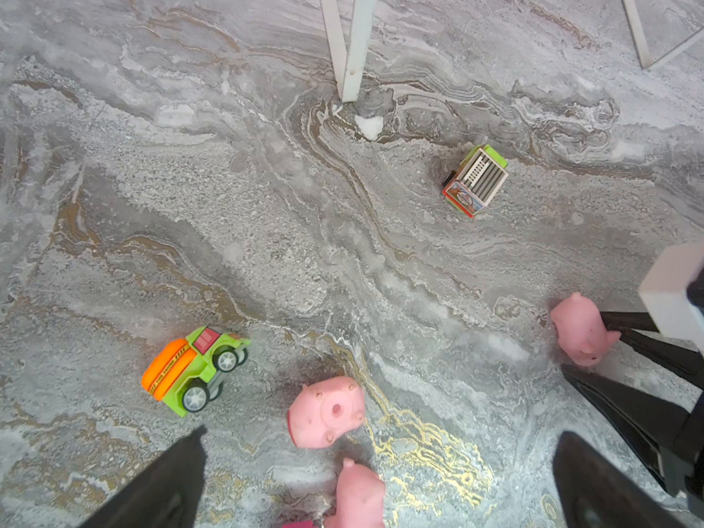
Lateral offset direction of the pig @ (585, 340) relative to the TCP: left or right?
right
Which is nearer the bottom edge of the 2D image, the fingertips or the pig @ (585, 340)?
the fingertips
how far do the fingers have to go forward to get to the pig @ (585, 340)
5.2 inches
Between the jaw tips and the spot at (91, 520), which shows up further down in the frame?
the spot at (91, 520)
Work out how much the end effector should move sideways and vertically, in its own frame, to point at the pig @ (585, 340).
right by 5.6 inches, down by 3.1 inches
